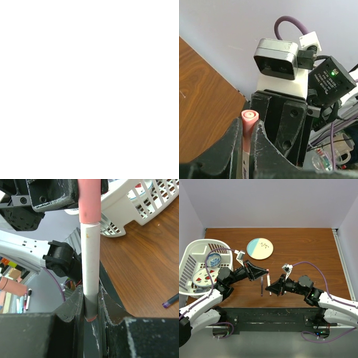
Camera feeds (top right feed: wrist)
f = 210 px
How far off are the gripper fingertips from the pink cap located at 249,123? The gap between the jaw tips and the pink cap located at 249,123 is about 1.3 cm.
